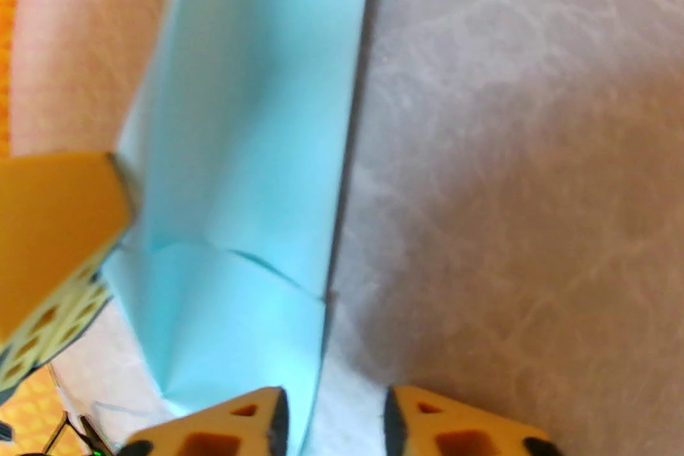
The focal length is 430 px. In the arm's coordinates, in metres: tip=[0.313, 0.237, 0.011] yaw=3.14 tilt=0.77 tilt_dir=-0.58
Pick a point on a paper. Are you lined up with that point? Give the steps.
Paper: at (232, 145)
Where the gripper would land if lowered straight down: (359, 372)
Gap right in the image ~ -0.030 m
Gap up in the image ~ 0.055 m
Image right, in the arm's axes = (cos(yaw), sin(yaw)) = (cos(3.14), sin(3.14)) = (-1.000, 0.002)
Image up, in the arm's axes = (-sin(yaw), cos(yaw)) = (-0.002, -1.000)
Move = gap right * image right + gap up * image up = -0.030 * (-1.000, 0.002) + 0.055 * (-0.002, -1.000) = (0.030, -0.055) m
Goal = tip + move = (0.313, 0.237) + (0.030, -0.055) = (0.343, 0.182) m
Length of the move = sqrt(0.030**2 + (-0.055)**2) = 0.063 m
Lined up (within 0.02 m)? 0.063 >= 0.02, so no
